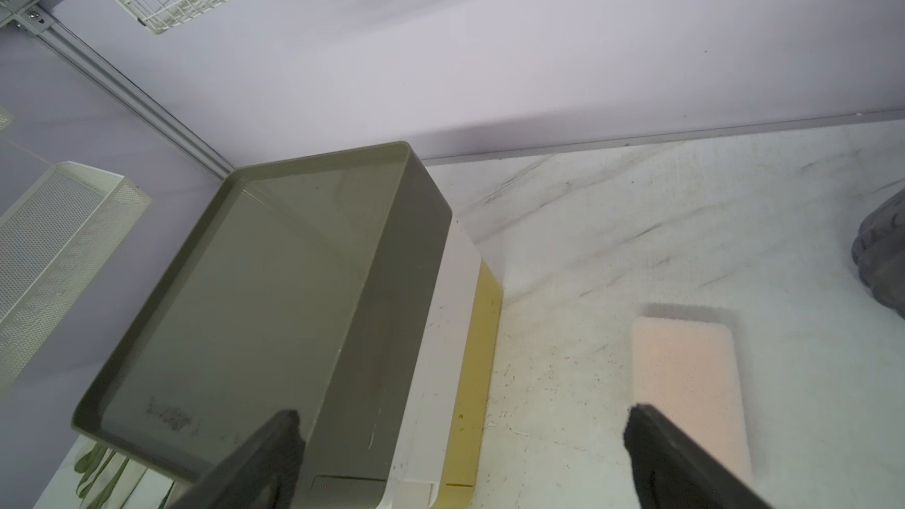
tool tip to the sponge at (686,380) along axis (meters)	0.133
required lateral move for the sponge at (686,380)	right
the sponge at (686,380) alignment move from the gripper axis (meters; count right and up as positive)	0.174, -0.133
